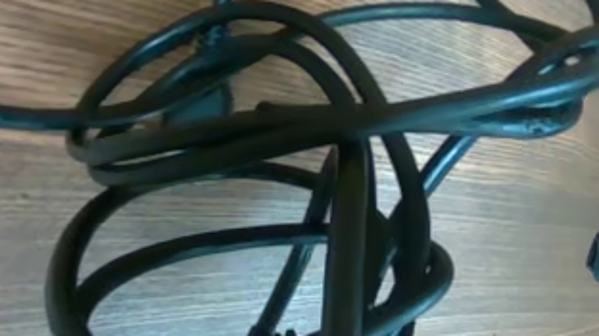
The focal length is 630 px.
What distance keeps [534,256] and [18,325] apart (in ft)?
1.078

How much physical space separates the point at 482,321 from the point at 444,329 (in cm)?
4.3

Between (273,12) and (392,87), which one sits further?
(392,87)

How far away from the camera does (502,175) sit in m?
0.356

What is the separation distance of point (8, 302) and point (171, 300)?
5.8 centimetres

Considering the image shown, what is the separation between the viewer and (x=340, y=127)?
115mm

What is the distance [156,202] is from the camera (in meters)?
0.218

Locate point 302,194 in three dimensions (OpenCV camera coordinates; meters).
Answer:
(0.002, 0.011, 0.259)

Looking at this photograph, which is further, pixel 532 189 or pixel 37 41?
pixel 532 189

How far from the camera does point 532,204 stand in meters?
0.389

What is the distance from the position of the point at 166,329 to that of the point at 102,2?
4.73 inches

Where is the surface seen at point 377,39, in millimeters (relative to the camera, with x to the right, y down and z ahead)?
(33, -53, 260)

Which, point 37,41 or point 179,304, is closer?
point 37,41

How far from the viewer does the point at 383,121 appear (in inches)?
4.57

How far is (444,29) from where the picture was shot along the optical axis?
285 millimetres

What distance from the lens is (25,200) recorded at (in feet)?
0.626

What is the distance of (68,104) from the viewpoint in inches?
7.48
